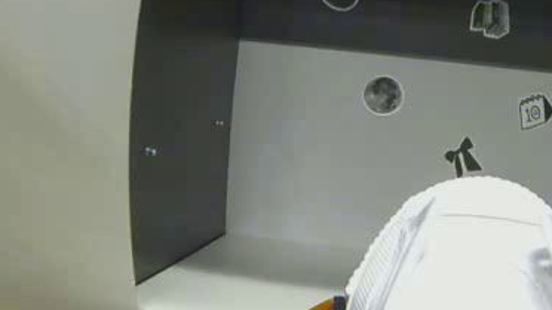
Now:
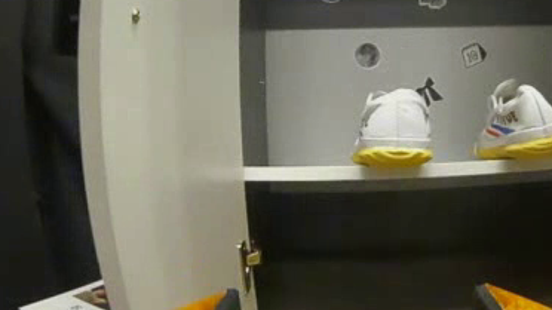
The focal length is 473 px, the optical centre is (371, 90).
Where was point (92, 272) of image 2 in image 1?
hidden
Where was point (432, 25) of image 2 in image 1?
[483, 62]
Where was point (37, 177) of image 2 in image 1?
out of view
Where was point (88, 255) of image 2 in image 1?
hidden
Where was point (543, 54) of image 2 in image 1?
out of view
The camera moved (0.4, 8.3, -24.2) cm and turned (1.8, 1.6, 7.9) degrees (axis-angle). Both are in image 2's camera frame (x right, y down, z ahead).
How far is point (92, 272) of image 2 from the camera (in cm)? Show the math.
In image 1: hidden, so can't triangulate
Estimated depth: about 89.3 cm
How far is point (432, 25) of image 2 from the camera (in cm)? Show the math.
In image 1: (483, 62)
Lens distortion: too large to triangulate
Estimated depth: about 73.1 cm
